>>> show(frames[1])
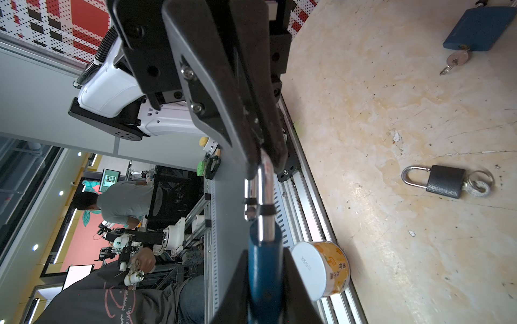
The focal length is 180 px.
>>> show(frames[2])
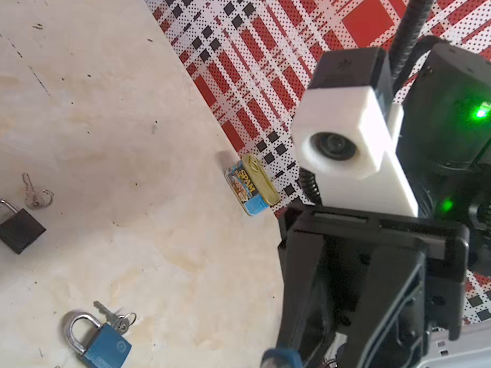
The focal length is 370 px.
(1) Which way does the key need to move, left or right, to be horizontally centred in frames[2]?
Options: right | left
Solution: right
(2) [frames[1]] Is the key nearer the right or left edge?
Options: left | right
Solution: right
